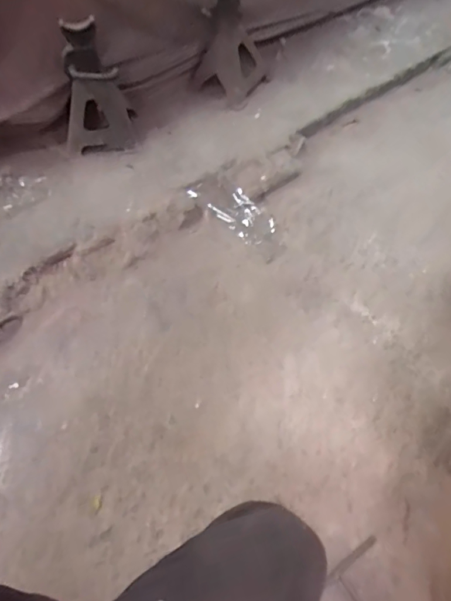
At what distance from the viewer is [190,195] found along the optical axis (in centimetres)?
104.4

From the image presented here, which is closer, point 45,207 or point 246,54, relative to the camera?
point 45,207

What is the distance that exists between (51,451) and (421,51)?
1437 mm

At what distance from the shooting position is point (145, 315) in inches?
36.01

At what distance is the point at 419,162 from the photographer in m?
1.15

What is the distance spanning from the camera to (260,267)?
3.281ft

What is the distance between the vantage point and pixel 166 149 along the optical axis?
1092mm

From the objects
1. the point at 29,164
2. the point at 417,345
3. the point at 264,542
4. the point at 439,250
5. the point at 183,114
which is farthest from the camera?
the point at 183,114

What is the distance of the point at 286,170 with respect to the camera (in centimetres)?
111.3

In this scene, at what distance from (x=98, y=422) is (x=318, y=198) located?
0.73m

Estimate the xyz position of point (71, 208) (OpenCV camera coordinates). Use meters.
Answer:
(-0.377, -0.224, 1.062)

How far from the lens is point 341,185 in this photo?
1.10 metres

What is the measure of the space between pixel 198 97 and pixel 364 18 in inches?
24.62

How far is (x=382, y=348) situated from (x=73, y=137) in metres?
0.90

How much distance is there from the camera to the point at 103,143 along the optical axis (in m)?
1.12

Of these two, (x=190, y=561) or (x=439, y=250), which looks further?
(x=439, y=250)

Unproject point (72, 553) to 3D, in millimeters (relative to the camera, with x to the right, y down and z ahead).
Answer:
(-263, 435, 748)

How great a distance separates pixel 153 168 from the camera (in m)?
1.08

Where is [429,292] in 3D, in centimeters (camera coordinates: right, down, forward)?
(44.8, -1.9, 95.3)

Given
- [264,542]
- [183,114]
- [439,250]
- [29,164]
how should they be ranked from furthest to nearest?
[183,114] → [29,164] → [439,250] → [264,542]

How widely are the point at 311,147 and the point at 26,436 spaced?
37.31 inches

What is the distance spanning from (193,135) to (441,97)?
29.08 inches
